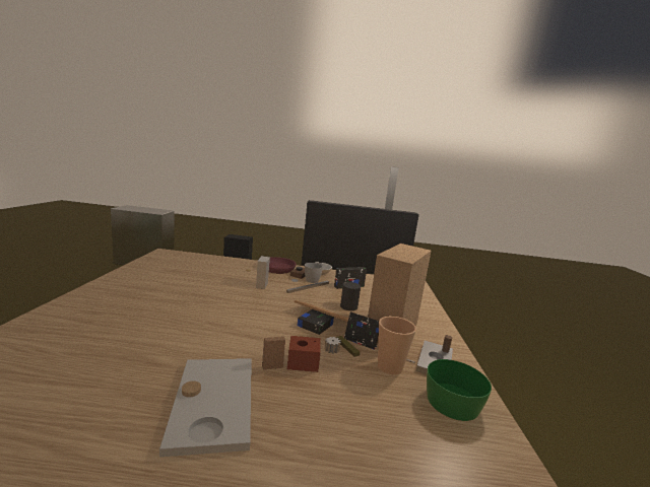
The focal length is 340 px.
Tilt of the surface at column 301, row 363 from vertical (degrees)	0
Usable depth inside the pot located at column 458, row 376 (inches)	2.0
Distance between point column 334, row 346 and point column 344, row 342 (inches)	1.9
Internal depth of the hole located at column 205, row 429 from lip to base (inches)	0.4
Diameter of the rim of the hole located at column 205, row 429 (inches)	2.0
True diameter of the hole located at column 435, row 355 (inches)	1.3
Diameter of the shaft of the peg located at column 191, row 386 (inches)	1.2
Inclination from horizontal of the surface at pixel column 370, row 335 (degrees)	76
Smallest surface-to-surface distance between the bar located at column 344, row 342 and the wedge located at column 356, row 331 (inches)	0.3
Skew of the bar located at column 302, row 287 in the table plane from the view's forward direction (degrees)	46
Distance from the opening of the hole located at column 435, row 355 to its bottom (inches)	0.4
